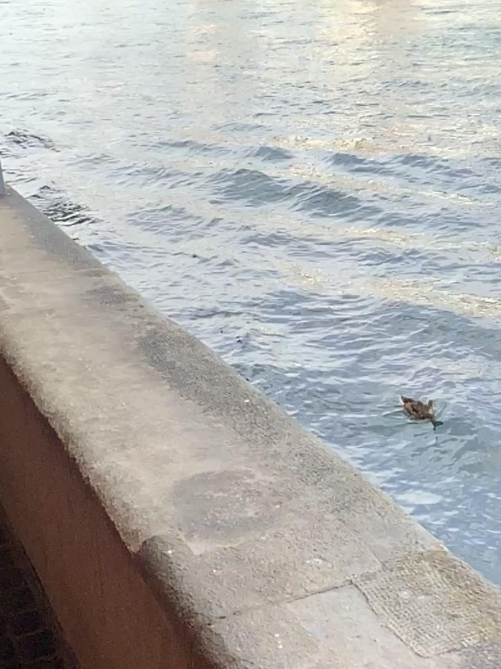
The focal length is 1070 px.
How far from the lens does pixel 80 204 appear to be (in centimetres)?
362

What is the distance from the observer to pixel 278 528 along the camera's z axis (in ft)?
5.29

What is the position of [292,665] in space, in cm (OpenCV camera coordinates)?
(5, 41, 129)

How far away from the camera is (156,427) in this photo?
1.99 meters

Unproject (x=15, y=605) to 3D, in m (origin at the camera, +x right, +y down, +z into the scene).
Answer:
(-0.56, 0.65, 2.53)

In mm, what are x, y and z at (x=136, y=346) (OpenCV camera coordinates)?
(-256, 29, 2410)

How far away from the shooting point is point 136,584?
1.69 metres

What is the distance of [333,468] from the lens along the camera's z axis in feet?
5.92

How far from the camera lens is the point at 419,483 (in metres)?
1.77

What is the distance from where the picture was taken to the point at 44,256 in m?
3.15

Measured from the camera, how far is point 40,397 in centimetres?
220

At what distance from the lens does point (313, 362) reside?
2254 millimetres
